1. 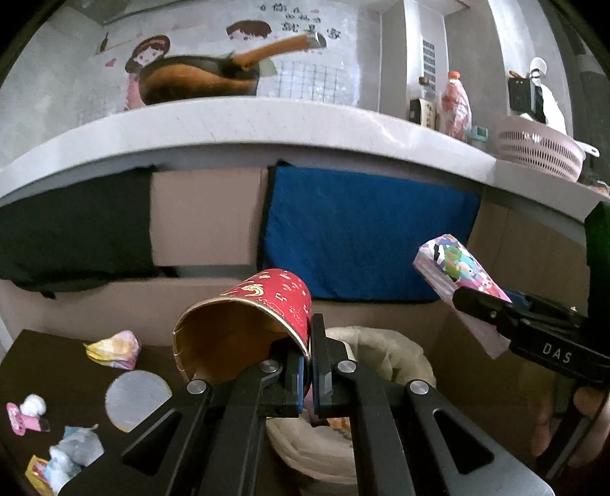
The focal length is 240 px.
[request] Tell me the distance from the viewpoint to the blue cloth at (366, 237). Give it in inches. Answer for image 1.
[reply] 12.7 inches
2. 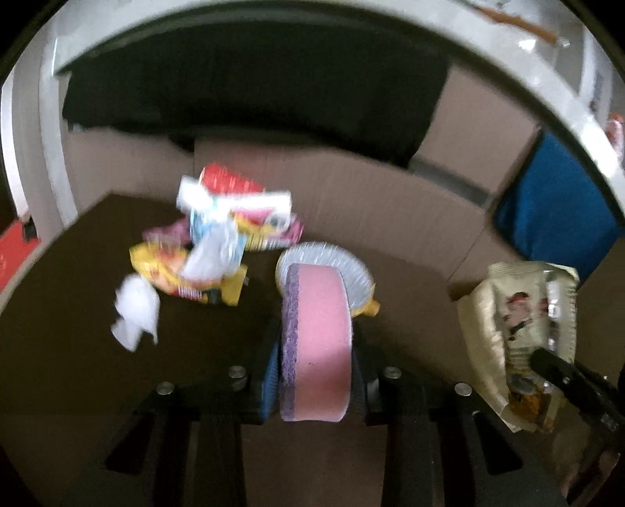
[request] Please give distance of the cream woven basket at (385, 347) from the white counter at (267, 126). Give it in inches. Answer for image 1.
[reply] 14.1 inches
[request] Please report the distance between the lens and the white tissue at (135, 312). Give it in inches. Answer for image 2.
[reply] 6.4 inches
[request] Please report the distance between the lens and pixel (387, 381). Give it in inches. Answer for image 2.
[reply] 2.8 inches
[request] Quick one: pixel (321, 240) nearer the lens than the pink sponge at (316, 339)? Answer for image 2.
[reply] no
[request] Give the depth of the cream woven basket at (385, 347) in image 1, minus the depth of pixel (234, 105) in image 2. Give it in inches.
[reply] 4.7 inches
